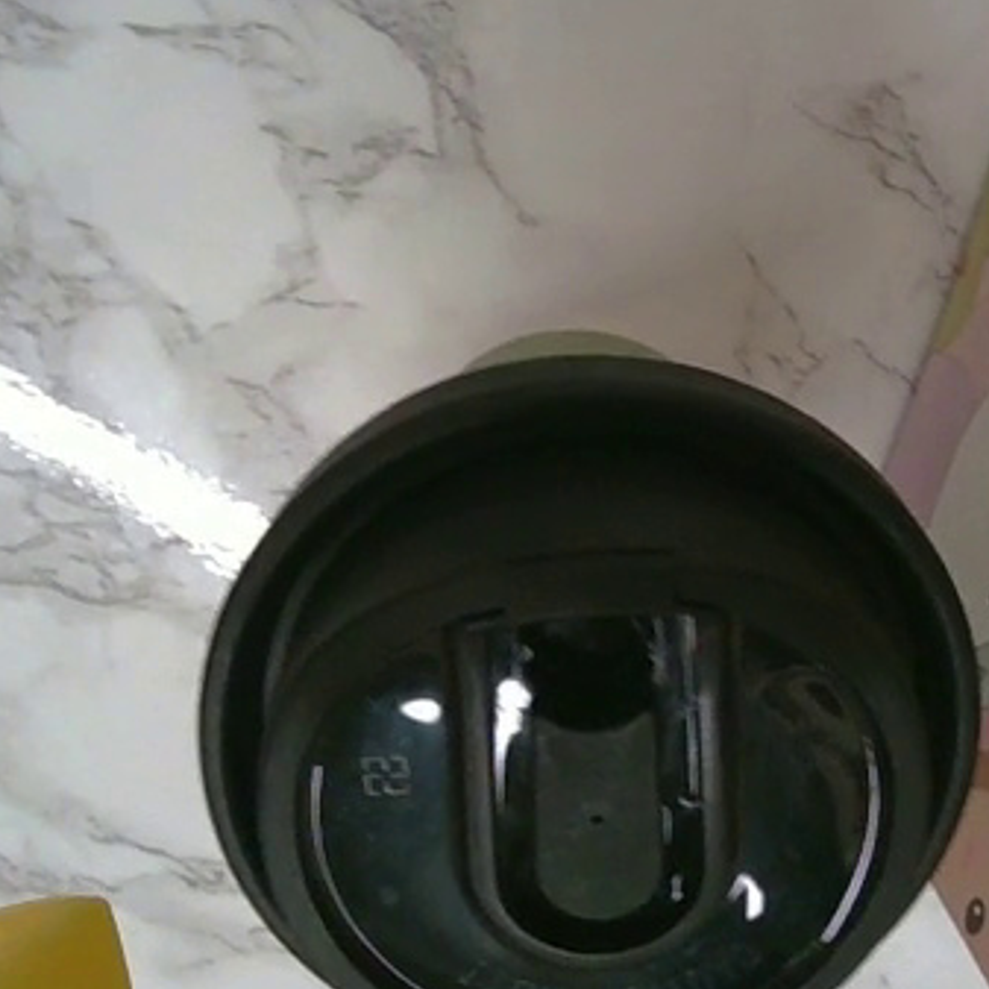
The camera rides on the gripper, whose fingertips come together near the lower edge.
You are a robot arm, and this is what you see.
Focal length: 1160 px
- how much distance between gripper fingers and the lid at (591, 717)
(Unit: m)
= 0.026
